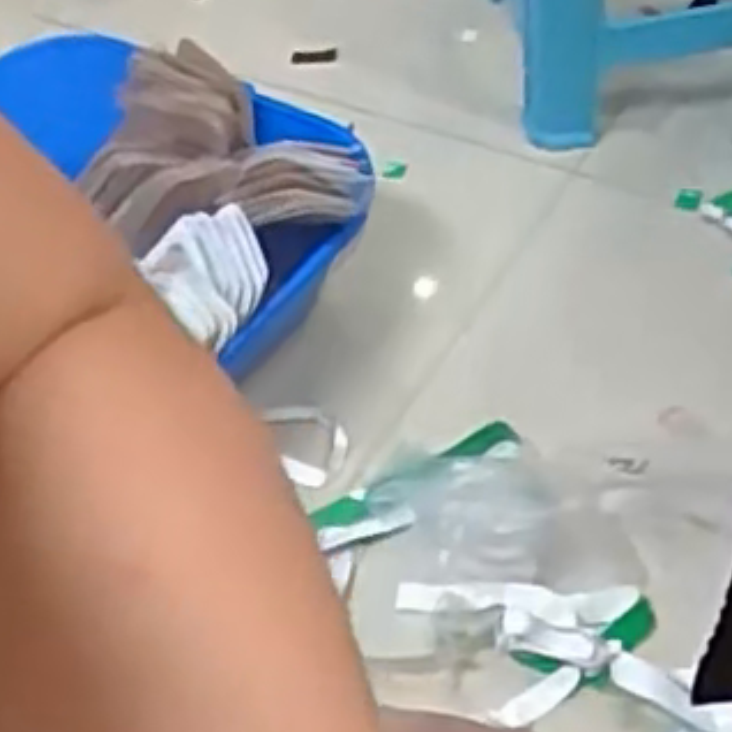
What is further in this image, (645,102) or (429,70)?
(429,70)

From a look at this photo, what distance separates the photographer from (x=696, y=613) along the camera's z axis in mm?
1108

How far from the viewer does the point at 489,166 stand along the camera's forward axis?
1509 millimetres

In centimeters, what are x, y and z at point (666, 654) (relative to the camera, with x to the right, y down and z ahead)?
(24.9, 23.9, 111.5)

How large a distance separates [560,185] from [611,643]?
575 millimetres

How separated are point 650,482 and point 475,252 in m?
0.377

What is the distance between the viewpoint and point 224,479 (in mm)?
256

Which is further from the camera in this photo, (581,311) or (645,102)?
(645,102)

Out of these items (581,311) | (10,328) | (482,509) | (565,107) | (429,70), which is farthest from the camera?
(429,70)

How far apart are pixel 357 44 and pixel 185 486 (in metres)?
1.539

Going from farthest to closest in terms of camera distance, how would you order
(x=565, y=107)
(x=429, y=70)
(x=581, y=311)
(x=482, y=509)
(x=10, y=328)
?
(x=429, y=70)
(x=565, y=107)
(x=581, y=311)
(x=482, y=509)
(x=10, y=328)

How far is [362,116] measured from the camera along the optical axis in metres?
1.597

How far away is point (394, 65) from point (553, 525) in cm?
75.9

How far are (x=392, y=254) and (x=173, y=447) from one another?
1.245 meters

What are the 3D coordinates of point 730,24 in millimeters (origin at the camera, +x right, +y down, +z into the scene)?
(403, -378, 1447)

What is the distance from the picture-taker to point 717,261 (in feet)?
4.432

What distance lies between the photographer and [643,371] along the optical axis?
128.7 cm

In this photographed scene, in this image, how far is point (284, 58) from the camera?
1.681m

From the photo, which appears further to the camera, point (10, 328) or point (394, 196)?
point (394, 196)

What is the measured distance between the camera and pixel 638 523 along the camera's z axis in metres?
1.173

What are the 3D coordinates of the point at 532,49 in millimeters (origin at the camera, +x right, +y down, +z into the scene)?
(190, -362, 1519)

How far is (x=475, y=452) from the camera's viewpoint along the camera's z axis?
120.1cm

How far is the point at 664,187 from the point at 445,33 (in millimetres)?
406
